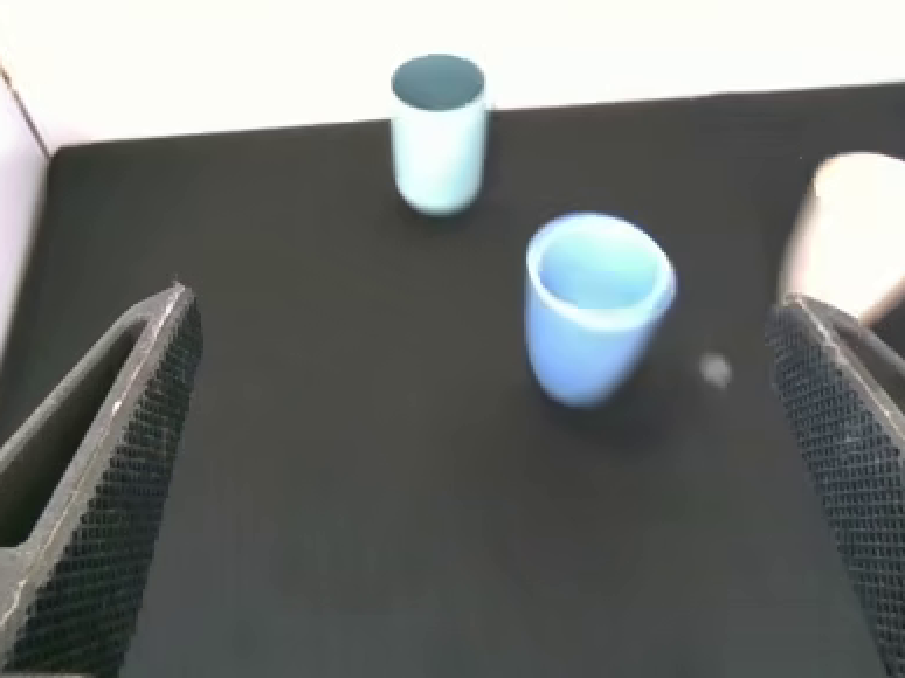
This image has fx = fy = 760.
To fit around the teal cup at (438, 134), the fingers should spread 6.7 cm.
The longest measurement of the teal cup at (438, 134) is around 11.5 cm.
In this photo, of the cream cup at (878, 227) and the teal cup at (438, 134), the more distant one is the teal cup.
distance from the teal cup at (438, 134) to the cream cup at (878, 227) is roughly 27.2 cm
